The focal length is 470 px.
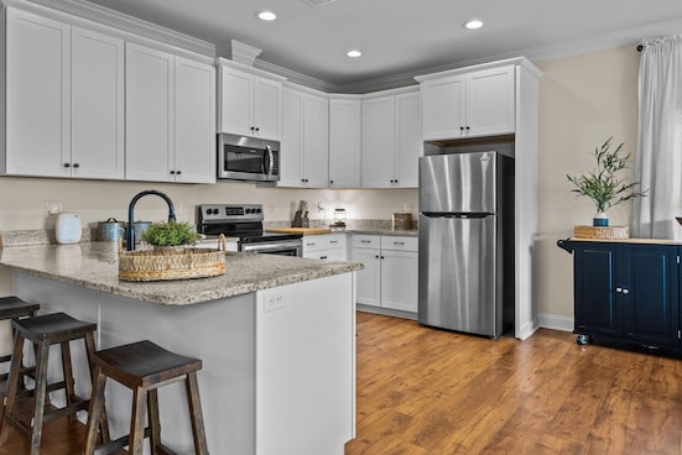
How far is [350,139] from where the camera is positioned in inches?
210

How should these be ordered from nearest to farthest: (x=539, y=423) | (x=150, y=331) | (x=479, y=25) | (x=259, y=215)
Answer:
(x=150, y=331) < (x=539, y=423) < (x=479, y=25) < (x=259, y=215)

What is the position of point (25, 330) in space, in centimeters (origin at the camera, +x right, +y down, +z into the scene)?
(-147, 48, 215)

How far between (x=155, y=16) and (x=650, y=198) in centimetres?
431

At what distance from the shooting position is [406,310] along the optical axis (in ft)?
15.7

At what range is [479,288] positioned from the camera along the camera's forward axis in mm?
4159

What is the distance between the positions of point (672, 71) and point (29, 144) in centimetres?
482

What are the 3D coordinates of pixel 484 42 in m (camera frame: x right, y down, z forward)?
(1.32, -1.70, 4.29)

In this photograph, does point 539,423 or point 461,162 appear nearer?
point 539,423

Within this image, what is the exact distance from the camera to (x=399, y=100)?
16.5 feet

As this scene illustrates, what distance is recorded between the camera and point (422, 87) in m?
4.63

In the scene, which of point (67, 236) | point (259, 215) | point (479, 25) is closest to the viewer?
point (67, 236)

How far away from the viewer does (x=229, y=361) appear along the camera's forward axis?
172 centimetres

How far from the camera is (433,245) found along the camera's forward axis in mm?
4414

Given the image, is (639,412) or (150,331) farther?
(639,412)

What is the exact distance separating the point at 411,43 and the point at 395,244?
194 centimetres

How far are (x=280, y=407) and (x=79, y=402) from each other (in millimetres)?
1164

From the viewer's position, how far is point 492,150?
4.82m

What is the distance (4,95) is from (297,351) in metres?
2.50

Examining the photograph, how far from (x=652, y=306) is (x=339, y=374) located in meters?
2.91

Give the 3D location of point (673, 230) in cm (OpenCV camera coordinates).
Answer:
(273, 3, 385)

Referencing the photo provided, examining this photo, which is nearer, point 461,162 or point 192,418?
point 192,418

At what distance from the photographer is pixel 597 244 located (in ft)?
12.7
